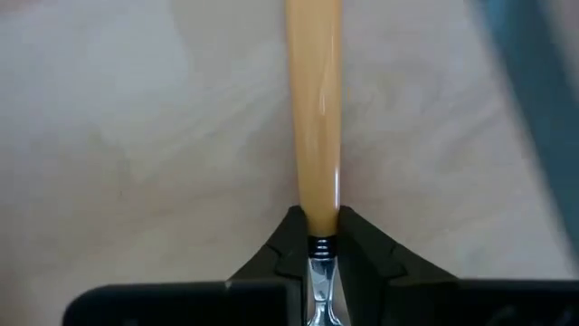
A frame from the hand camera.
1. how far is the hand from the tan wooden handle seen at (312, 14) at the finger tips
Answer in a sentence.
Distance from the claw tips to the tan wooden handle seen at (312, 14) is estimated at 0.069 m.
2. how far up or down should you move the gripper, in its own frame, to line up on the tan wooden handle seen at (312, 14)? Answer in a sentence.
The up/down move of the end effector in its own frame that lines it up with the tan wooden handle seen at (312, 14) is 0.069 m up.
